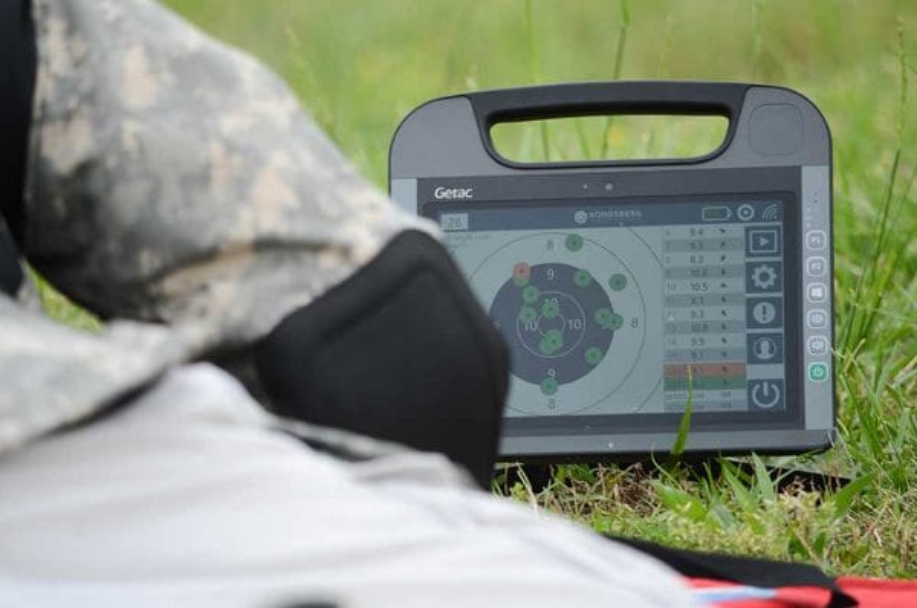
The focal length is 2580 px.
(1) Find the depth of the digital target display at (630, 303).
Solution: It's roughly 162.6 centimetres from the lens.
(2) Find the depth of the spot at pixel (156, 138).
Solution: It's roughly 115.5 centimetres from the lens.
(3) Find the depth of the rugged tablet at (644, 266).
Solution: It's roughly 162.8 centimetres from the lens.
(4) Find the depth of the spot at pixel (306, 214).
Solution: It's roughly 115.7 centimetres from the lens.
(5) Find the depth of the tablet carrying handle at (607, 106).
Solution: It's roughly 166.0 centimetres from the lens.
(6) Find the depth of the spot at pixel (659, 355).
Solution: It's roughly 162.0 centimetres from the lens.
